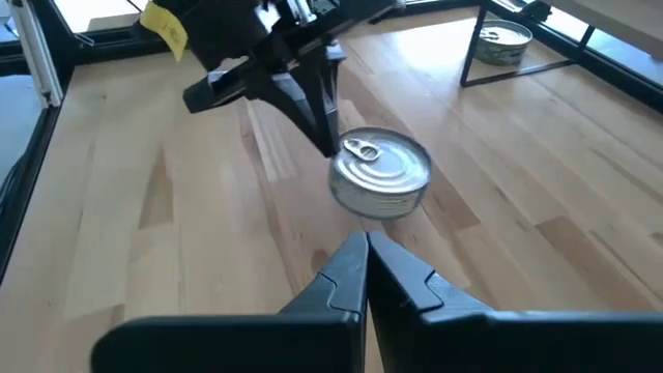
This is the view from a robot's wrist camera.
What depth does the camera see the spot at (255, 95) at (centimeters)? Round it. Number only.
25
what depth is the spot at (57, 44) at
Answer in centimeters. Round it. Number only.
47
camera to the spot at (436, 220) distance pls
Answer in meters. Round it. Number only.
0.31
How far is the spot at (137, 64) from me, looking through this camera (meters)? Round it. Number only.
0.51
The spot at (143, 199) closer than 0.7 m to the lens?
yes
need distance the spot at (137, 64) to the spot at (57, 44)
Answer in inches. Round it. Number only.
4
